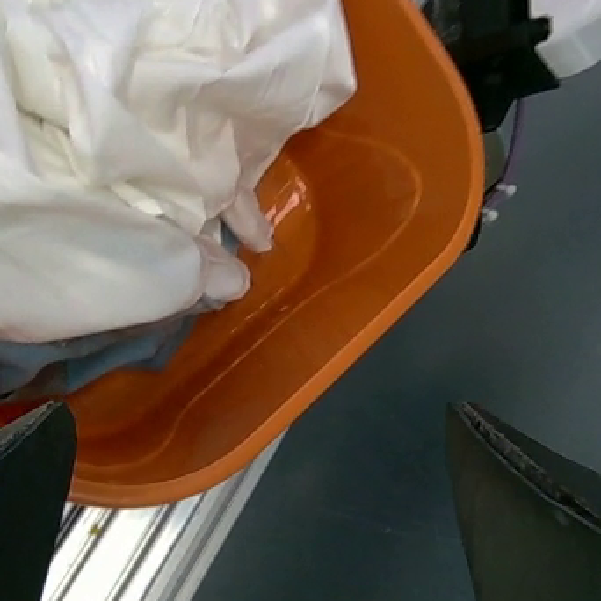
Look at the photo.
Is the skirt at x=25, y=123 rightward of where the gripper currently is? (yes/no) no
Give the along-axis distance from the fingertip plane to the skirt at x=25, y=123. Approx. 0.139 meters.
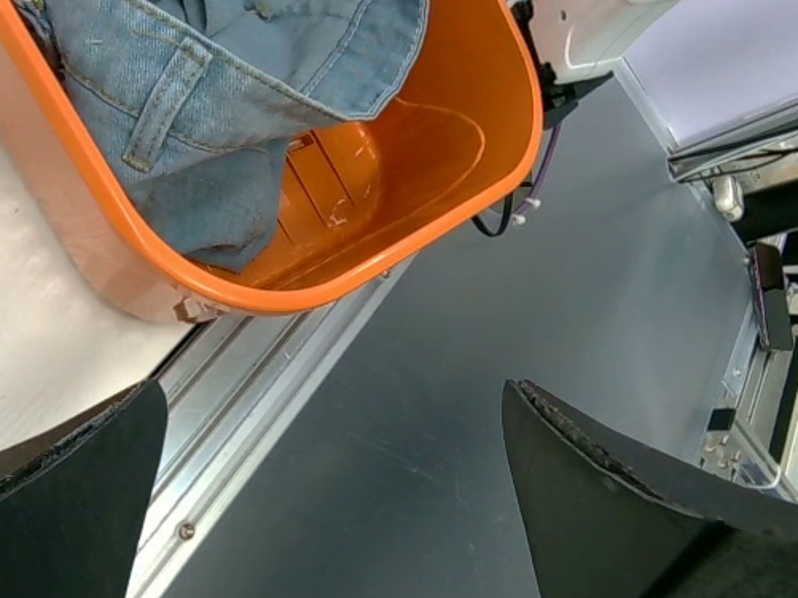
Is the basket at x=488, y=29 rightward of where the gripper currently is? (yes/no) yes
Give the along-axis distance from the fingertip plane to the basket at x=488, y=29. Approx. 0.305 meters.
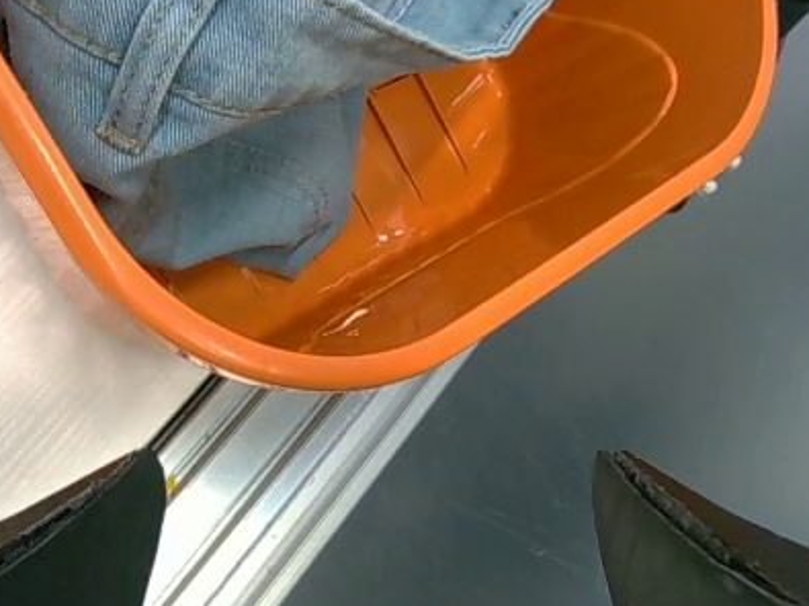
Is the aluminium rail at x=287, y=512 rightward of where the gripper currently is? (yes/no) no
Give the along-axis distance from the fingertip plane to the denim at x=226, y=21. Approx. 0.103 meters.
